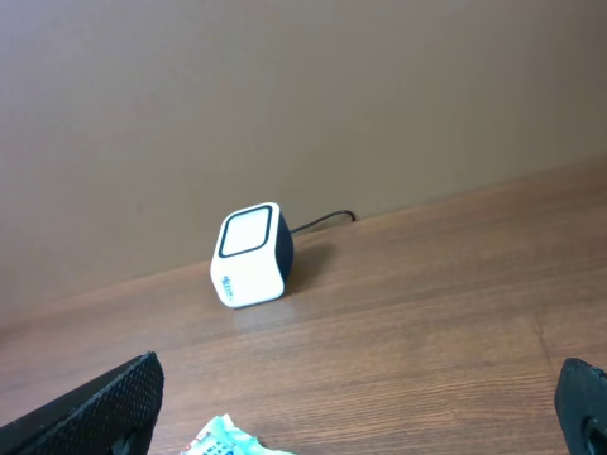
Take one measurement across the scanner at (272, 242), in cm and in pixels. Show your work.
Physical size ≈ 11.0 cm
Endpoints: (238, 209), (293, 263)
Size in the image = sqrt((293 - 238)^2 + (263 - 209)^2) = 77 px
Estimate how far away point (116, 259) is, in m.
0.725
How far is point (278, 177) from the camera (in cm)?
62.8
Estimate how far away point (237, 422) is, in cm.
35.2
